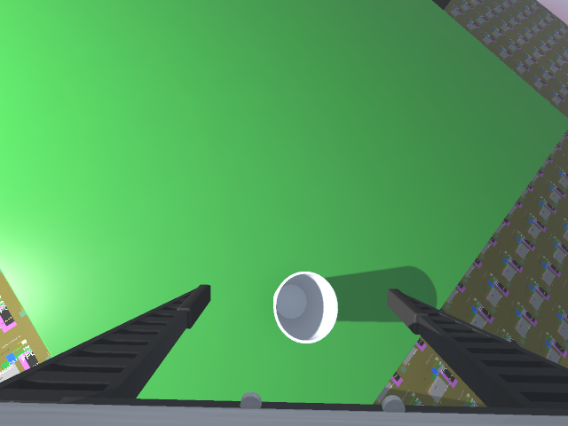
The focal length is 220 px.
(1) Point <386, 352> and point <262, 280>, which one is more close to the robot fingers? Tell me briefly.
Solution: The answer is point <262, 280>.
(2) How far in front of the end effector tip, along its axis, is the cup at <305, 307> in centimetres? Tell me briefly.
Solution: Close to 19.7 cm.
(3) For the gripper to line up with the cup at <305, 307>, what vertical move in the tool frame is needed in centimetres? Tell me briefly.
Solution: Offset is 11.2 cm down.
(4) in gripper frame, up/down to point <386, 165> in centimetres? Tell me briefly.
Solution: That's 12.5 cm up, gripper frame.
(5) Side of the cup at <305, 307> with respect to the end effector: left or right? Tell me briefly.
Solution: I'm going with right.
